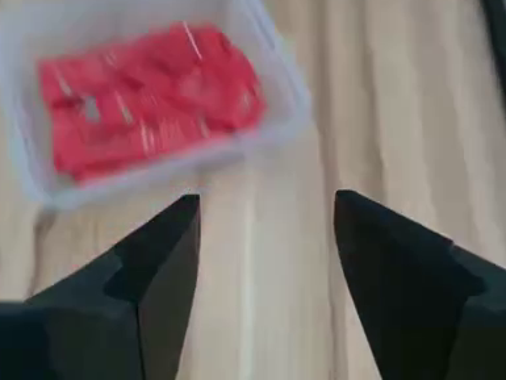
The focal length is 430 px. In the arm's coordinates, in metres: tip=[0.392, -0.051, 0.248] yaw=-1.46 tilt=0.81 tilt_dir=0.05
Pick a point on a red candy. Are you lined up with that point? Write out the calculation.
Red candy: pixel (151, 97)
Spot straight below the gripper: (223, 309)
Error right in the image ≈ -0.068 m
Error up in the image ≈ 0.176 m
Image right, in the arm's axes = (cos(yaw), sin(yaw)) = (cos(-1.46), sin(-1.46)) = (0.111, -0.994)
Image up, in the arm's axes = (-sin(yaw), cos(yaw)) = (0.994, 0.111)
Move = error right × image right + error up × image up = -0.068 × (0.111, -0.994) + 0.176 × (0.994, 0.111) = (0.167, 0.087) m
Goal = tip + move = (0.392, -0.051) + (0.167, 0.087) = (0.559, 0.036) m
Length of the move = √(0.167² + 0.087²) = 0.188 m
Lined up (within 0.02 m)? 0.188 ≥ 0.02, so no
